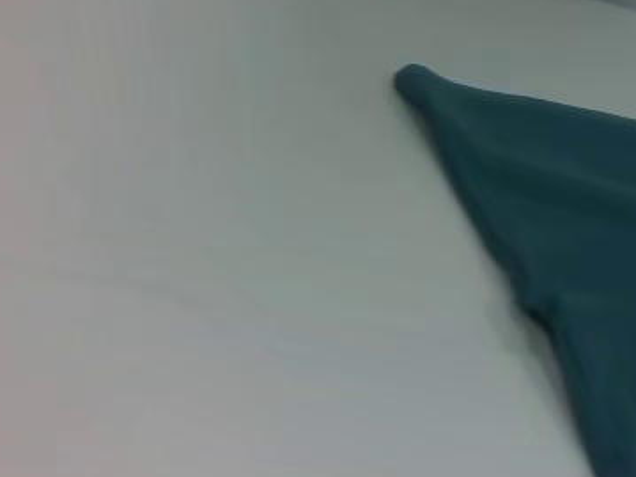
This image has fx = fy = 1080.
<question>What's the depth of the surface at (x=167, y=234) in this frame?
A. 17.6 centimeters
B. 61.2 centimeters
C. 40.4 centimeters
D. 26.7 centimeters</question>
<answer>C</answer>
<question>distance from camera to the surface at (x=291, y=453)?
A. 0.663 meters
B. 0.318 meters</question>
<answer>B</answer>
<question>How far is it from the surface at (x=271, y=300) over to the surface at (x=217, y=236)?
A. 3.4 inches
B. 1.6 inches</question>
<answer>B</answer>
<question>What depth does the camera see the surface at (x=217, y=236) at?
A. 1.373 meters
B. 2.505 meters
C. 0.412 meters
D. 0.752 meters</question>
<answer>C</answer>
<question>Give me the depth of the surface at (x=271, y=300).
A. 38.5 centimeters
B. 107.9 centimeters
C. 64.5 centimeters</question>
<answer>A</answer>
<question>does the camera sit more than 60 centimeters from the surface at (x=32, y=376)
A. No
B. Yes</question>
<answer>A</answer>
